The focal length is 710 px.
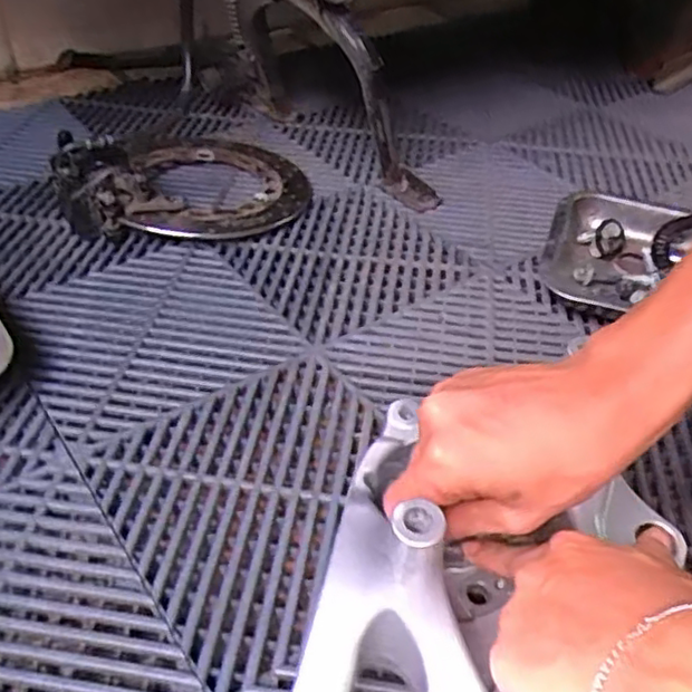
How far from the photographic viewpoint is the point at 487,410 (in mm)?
325

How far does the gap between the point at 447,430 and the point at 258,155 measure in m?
0.586

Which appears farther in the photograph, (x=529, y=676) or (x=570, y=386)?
(x=570, y=386)

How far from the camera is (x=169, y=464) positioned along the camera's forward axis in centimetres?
48.4

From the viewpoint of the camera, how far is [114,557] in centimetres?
42.4

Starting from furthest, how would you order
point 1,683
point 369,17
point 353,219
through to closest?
point 369,17 > point 353,219 > point 1,683

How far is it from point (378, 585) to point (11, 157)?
694 mm

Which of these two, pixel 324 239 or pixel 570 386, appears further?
pixel 324 239

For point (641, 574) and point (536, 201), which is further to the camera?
point (536, 201)

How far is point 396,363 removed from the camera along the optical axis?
1.872 ft

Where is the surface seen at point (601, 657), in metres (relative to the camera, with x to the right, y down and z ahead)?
(0.089, 0.109, 0.248)

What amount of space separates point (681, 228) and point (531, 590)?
48.1 centimetres

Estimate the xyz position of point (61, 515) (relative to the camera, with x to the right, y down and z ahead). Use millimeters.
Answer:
(-178, 106, 445)

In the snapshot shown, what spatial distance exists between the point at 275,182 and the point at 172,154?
0.414 feet

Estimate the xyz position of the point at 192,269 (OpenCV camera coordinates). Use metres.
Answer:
(-0.142, -0.071, 0.656)

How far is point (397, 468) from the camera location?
453mm

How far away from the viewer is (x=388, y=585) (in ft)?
1.052

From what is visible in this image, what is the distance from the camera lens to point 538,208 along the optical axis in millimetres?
765

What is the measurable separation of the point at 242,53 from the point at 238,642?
0.714m

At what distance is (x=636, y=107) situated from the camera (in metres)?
1.010

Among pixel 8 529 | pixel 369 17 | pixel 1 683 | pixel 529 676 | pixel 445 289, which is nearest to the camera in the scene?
pixel 529 676

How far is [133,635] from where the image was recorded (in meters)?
0.391

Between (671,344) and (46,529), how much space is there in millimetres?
369
